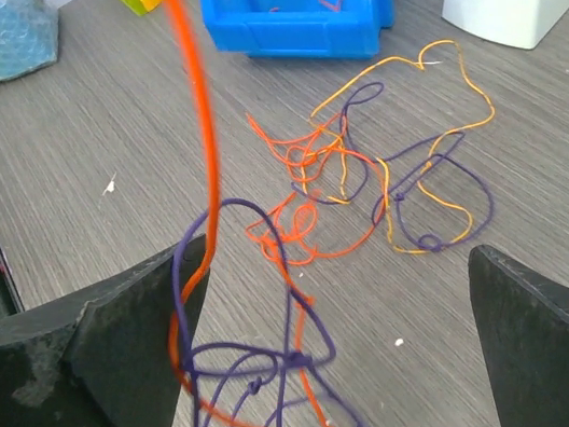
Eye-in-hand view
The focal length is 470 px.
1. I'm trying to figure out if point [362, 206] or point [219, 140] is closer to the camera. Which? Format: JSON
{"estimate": "point [362, 206]"}
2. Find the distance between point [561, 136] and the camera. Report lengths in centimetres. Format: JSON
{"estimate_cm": 31.4}
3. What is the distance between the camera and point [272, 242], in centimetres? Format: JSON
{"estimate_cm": 34.3}
